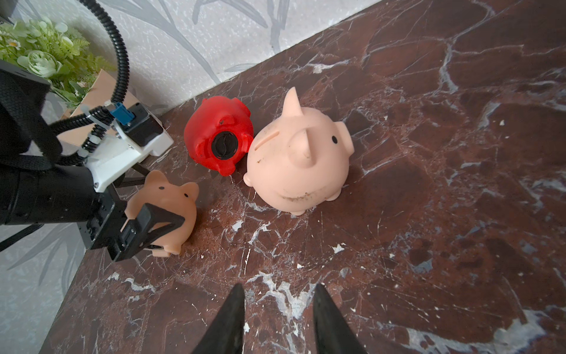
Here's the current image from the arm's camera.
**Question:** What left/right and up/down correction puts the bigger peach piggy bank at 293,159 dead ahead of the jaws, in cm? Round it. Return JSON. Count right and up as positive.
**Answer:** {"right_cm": 1, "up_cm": 2}

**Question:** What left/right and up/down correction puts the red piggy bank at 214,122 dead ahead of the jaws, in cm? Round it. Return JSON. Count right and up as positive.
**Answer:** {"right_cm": -9, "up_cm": 3}

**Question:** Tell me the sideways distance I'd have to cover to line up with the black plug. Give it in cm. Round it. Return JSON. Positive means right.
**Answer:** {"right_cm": -9}

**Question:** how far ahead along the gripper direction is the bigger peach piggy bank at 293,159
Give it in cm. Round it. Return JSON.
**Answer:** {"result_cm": 11}

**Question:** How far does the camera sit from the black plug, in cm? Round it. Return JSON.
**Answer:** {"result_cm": 32}

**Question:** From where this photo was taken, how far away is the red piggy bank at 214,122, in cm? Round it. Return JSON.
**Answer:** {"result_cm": 29}

